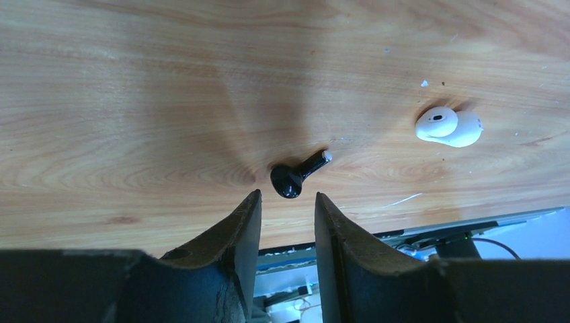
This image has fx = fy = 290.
Taking depth into account, the black earbud at pixel (288, 176) and the white plastic earbud at pixel (452, 128) are 74 mm apart.
At its longest, the white plastic earbud at pixel (452, 128) measures roughly 27 mm.
